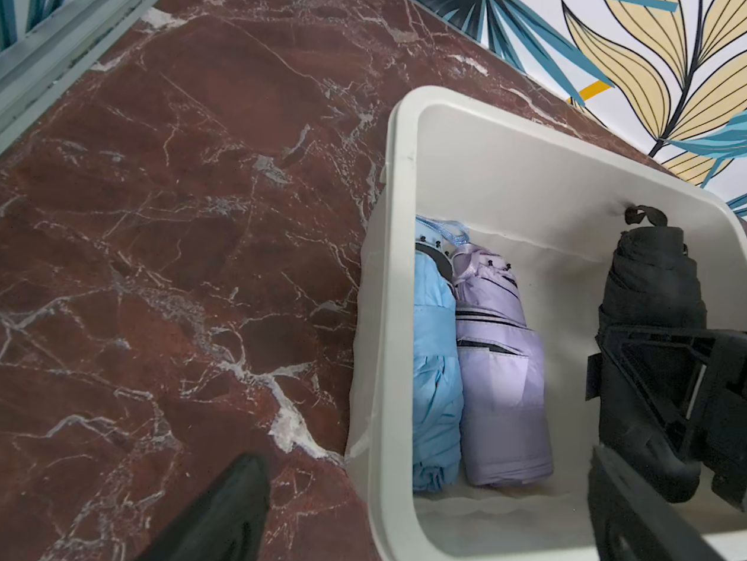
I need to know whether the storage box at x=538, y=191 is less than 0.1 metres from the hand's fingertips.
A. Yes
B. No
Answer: B
